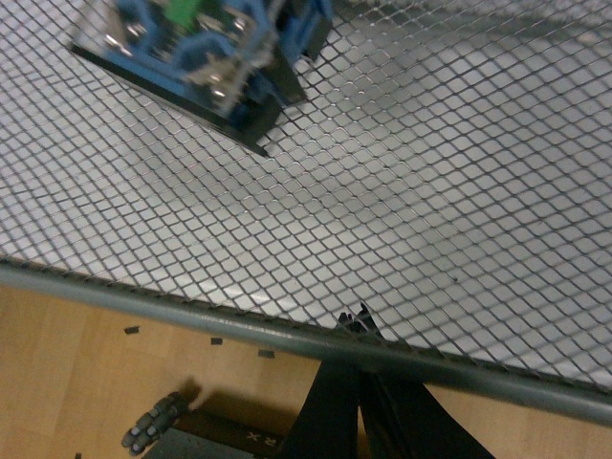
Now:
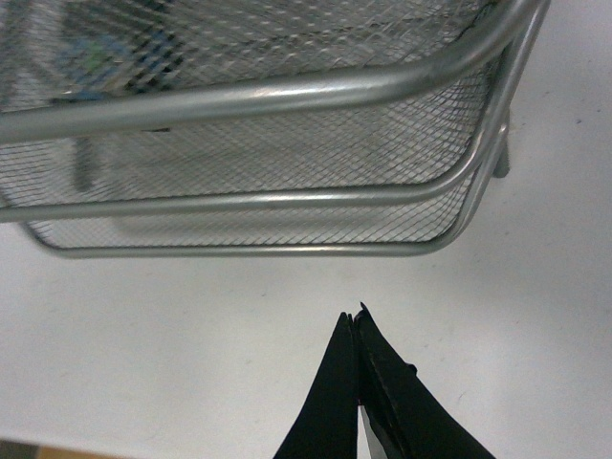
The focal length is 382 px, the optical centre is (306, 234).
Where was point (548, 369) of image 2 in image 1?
out of view
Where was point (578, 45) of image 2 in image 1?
out of view
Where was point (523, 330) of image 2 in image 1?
out of view
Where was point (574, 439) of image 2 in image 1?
out of view
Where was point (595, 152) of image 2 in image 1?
out of view
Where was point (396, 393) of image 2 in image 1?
on the gripper
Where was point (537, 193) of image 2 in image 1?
out of view
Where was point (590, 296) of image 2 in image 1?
out of view
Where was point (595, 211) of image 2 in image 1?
out of view
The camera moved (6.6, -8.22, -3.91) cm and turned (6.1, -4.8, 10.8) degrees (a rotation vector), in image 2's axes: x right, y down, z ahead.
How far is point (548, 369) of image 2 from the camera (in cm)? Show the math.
Same point in image 1: out of view, so can't triangulate
Depth ≈ 18.5 cm
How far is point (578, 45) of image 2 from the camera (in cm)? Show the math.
Same point in image 1: out of view, so can't triangulate
Depth ≈ 21.0 cm
